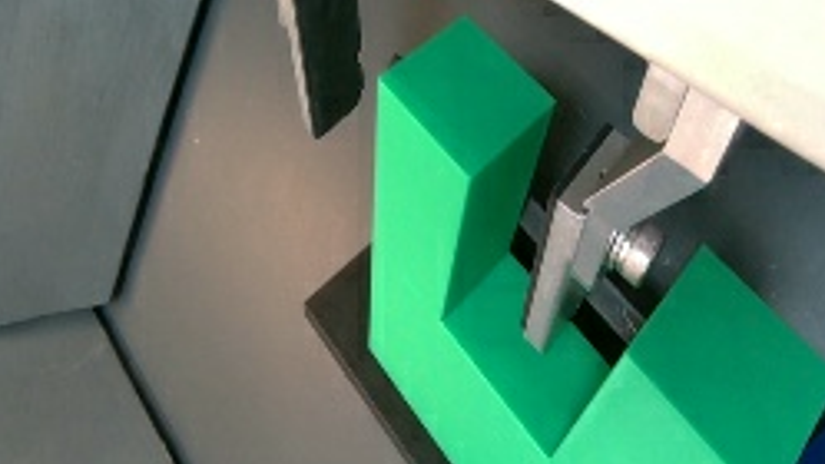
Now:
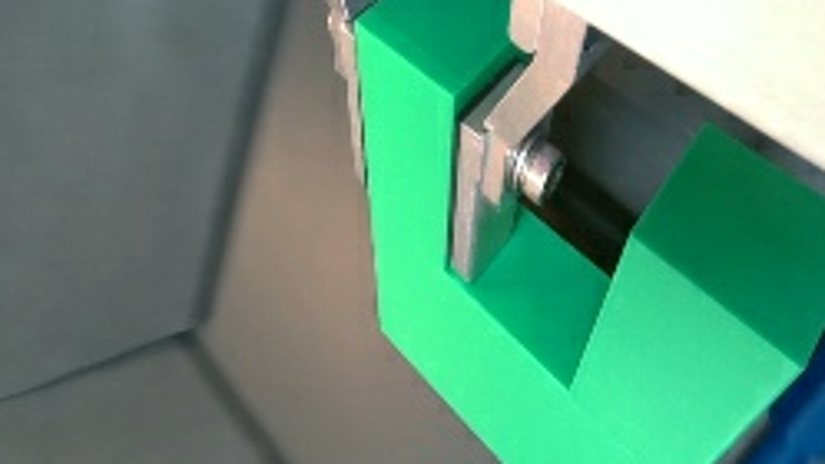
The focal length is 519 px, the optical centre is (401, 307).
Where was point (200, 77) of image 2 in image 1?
[126, 13]
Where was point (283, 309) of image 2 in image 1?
[204, 297]
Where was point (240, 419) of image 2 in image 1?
[149, 416]
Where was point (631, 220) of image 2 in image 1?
hidden
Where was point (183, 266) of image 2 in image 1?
[97, 232]
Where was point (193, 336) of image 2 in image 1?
[107, 314]
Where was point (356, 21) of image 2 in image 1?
moved
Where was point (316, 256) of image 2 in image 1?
[244, 241]
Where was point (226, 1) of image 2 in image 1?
out of view
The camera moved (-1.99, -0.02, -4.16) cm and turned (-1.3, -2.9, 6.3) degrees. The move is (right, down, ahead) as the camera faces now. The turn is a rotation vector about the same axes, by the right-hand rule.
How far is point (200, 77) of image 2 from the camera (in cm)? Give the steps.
Same point in image 1: (126, 13)
Lens distortion: small, but non-square pixels can throw off triangulation
Depth by eye ~ 31.8 cm
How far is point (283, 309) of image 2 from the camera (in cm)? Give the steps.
Same point in image 1: (204, 297)
Lens distortion: small
Without the rotation = (204, 297) rotated by (1.3, 2.9, -6.3) degrees = (233, 305)
Disparity in x = 233 - 283 = -50 px
Pixels from centre = 233 - 401 = -168 px
Depth = (focal length * move right - pixels from centre * move ahead) / disparity = (519 * (-1.99) - (-168) * (-4.16)) / (-50) = (-1032.81 - 698.88) / (-50) = -1731.69 / (-50) = 34.6 cm
